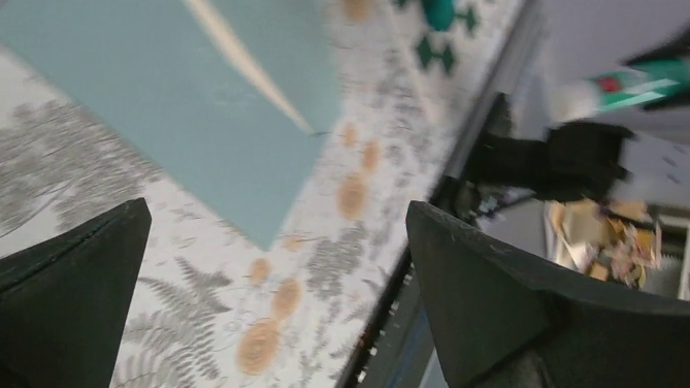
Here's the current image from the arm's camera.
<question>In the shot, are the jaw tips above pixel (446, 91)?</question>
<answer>no</answer>
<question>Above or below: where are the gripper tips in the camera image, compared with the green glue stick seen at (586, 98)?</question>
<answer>below</answer>
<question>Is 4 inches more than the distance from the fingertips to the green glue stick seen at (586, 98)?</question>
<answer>no</answer>
